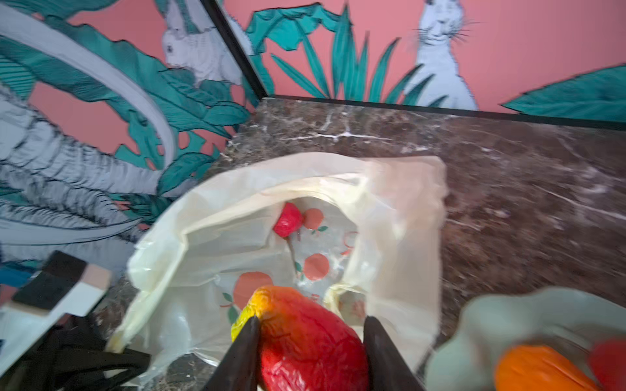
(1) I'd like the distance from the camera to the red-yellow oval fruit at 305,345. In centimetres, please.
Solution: Approximately 7.6 centimetres.
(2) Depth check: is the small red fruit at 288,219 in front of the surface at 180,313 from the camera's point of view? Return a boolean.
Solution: False
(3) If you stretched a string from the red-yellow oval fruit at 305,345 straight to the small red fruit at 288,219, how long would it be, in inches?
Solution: Approximately 12.6 inches.
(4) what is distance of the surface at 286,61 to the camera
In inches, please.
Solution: Approximately 23.7 inches.
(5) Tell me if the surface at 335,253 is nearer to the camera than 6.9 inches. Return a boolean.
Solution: False
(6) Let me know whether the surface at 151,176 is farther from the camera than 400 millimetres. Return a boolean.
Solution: True
